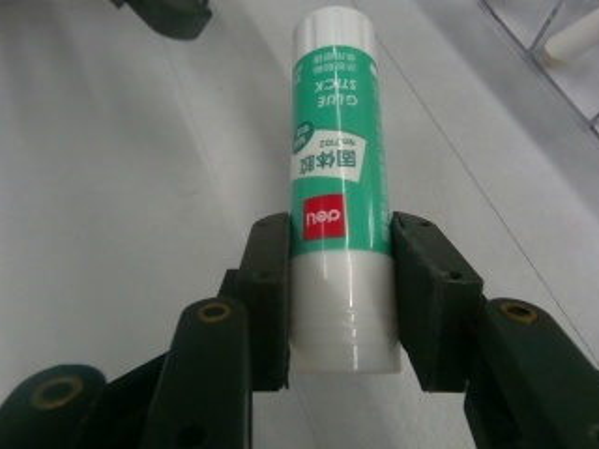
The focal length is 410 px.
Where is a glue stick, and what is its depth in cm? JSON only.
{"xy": [345, 341], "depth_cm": 7.2}
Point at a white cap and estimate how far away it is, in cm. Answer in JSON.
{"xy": [336, 25], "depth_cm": 9.5}
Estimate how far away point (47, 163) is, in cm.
16.6
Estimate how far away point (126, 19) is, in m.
0.20
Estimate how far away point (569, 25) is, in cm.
15.7
